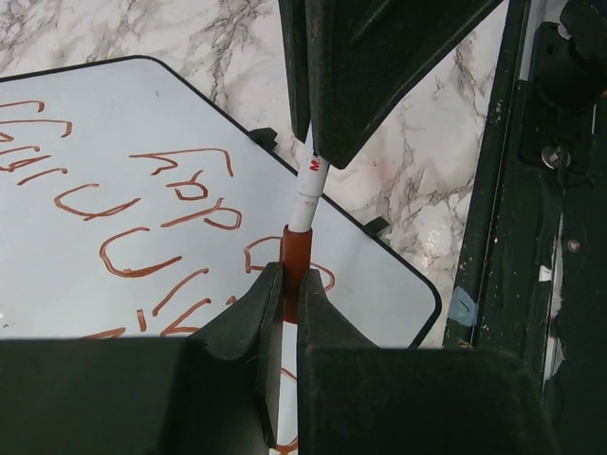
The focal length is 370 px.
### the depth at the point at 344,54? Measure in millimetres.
102

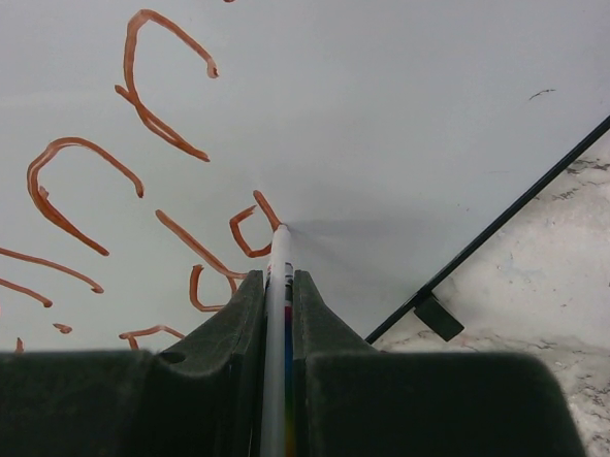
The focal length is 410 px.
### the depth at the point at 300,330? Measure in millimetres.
93

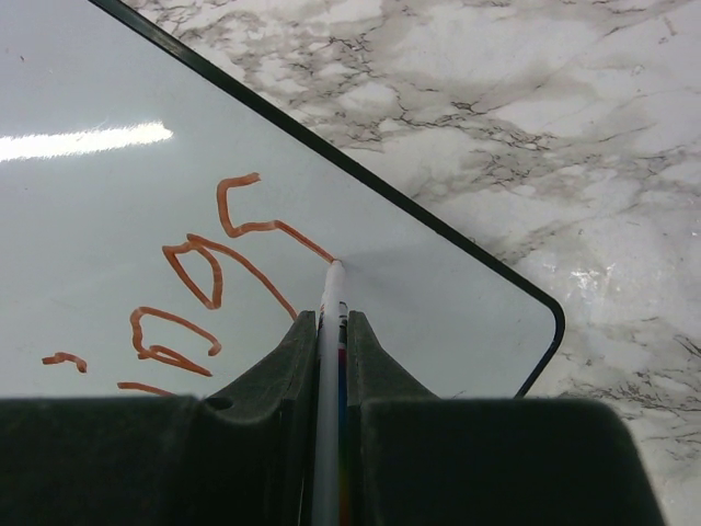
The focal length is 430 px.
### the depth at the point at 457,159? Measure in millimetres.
290

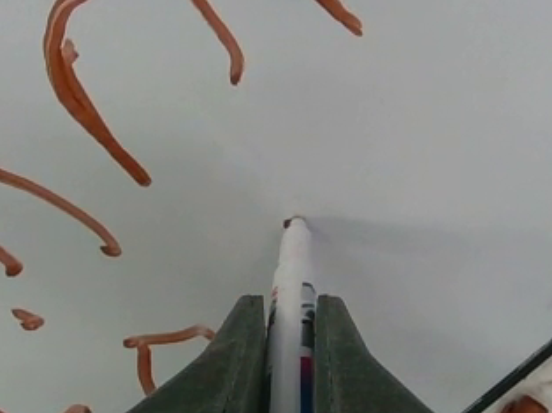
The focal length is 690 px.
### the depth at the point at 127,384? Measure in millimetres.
204

